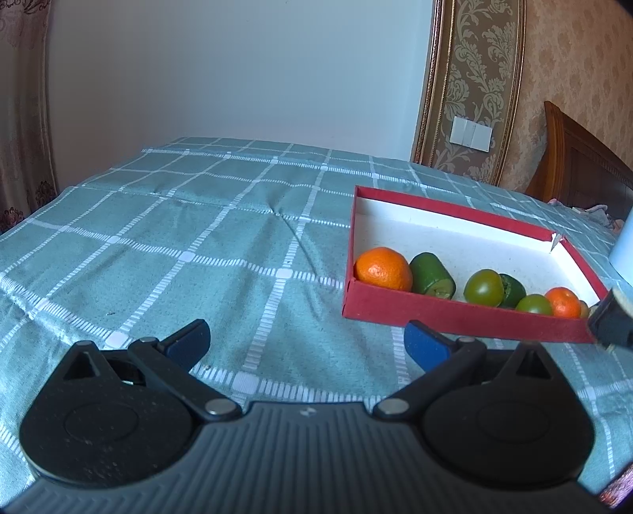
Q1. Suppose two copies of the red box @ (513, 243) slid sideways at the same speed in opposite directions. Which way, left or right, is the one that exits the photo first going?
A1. right

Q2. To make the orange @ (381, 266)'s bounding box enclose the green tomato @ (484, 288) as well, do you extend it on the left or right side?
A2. right

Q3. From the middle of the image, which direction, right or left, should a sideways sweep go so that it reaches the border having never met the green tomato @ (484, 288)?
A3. left

